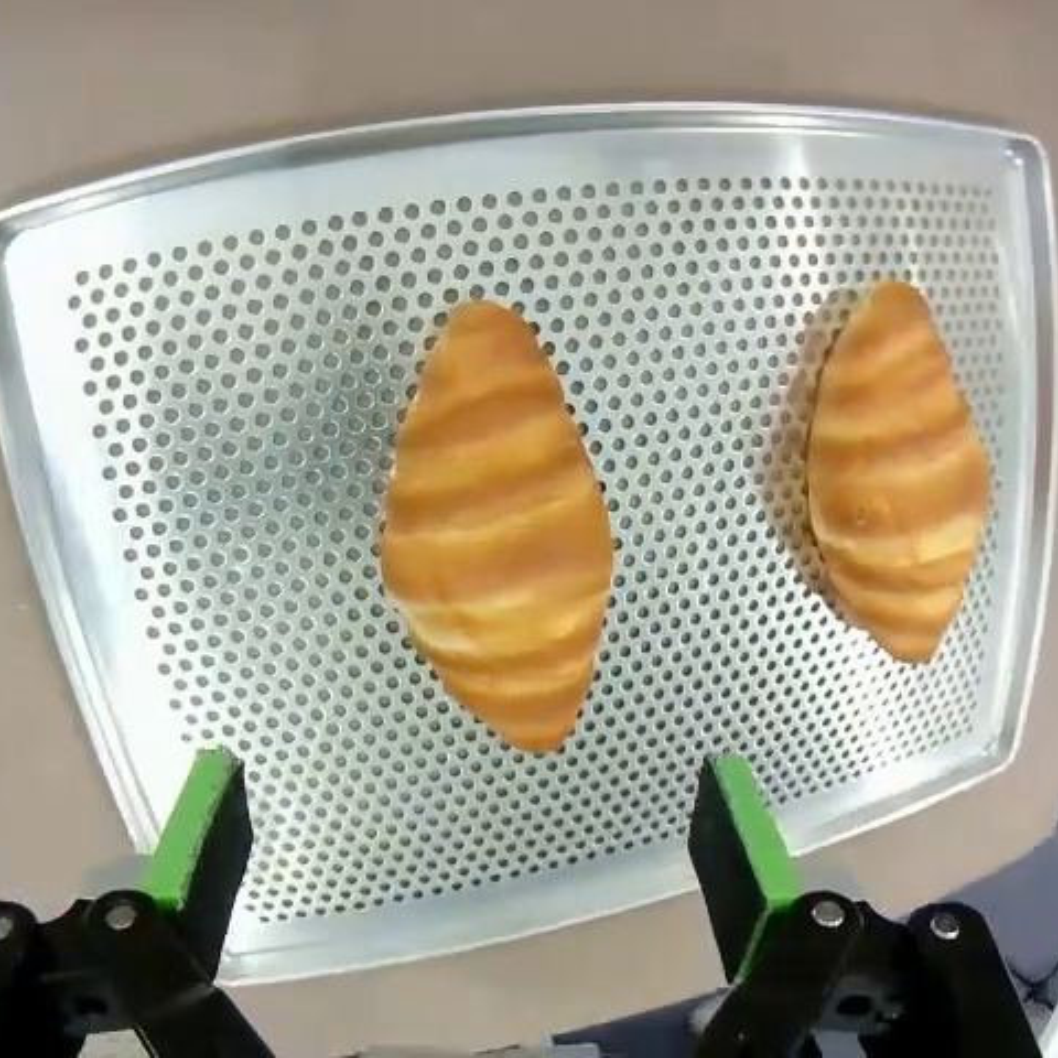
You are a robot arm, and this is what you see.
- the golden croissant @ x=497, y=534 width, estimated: 6.7 cm
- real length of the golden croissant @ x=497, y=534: 11.8 cm
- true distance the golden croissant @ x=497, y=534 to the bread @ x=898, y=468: 13.8 cm
